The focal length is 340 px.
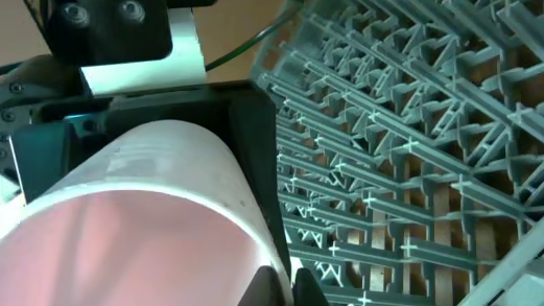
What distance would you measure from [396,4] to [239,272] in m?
0.356

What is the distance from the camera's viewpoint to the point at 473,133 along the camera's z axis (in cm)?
29.1

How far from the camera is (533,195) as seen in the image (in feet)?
0.775

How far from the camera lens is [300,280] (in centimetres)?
8.1

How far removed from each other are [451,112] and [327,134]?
0.158 meters

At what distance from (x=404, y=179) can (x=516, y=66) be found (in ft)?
0.463

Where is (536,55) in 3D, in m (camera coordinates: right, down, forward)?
(0.219, -0.080, 0.271)

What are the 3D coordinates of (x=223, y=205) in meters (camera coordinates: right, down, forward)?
(-0.010, 0.010, 0.068)

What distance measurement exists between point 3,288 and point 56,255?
17 mm

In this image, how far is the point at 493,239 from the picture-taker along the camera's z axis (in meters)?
0.262

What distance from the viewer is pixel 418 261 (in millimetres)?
302

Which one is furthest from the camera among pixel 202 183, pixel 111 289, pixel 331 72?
pixel 331 72

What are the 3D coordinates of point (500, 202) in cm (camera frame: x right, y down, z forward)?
(17.1, 3.7, 24.4)

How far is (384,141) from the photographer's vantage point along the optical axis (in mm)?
379

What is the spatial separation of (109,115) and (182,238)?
59mm

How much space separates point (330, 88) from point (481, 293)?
1.219 feet

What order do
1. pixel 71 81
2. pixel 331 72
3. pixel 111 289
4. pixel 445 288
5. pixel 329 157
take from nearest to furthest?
1. pixel 111 289
2. pixel 71 81
3. pixel 445 288
4. pixel 329 157
5. pixel 331 72

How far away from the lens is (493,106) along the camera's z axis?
25.3cm

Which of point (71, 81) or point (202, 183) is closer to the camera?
point (202, 183)

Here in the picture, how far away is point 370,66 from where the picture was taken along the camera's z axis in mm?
443

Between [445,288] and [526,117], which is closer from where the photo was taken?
[526,117]

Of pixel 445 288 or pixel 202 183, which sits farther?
pixel 445 288

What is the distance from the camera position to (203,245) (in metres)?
0.125
